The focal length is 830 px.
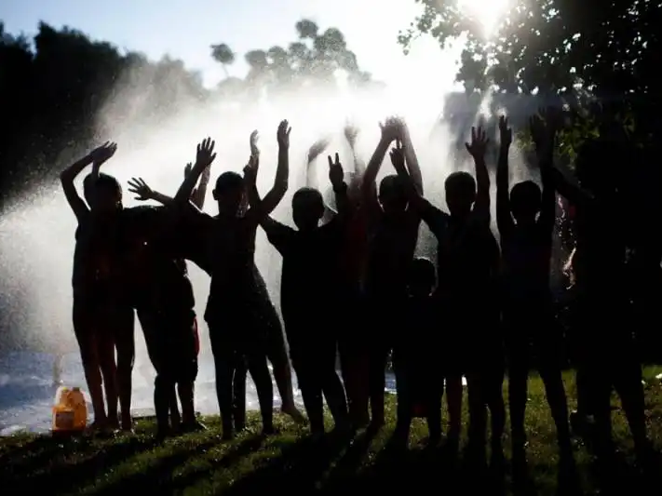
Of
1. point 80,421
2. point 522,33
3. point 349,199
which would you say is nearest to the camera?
point 349,199

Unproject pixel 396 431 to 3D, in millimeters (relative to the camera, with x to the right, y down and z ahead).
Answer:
(417, 1175, 5337)

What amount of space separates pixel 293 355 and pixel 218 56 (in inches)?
1656

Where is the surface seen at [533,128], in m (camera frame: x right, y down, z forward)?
(1.22, -0.72, 5.03)

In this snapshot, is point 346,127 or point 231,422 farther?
point 346,127

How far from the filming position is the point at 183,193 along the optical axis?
5.76 meters

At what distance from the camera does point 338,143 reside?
1759 cm

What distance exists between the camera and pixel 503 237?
496 centimetres

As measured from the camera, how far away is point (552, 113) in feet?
16.7

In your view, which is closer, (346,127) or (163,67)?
(346,127)

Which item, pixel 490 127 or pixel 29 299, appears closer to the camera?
pixel 29 299

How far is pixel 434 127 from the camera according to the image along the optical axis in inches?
754

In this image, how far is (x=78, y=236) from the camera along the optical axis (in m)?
6.76

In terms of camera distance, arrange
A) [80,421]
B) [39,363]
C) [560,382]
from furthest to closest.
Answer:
1. [39,363]
2. [80,421]
3. [560,382]

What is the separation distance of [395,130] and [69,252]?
37.2ft

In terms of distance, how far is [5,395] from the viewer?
11.5m

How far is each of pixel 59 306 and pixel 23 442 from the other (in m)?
11.7

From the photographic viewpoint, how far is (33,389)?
1208cm

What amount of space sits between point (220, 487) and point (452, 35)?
11.2 metres

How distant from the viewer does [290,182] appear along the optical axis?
58.0 ft

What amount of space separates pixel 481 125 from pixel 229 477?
2.75m

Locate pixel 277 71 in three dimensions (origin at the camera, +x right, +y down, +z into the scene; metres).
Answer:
(-2.83, -9.44, 44.59)

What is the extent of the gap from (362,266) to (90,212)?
7.49 feet
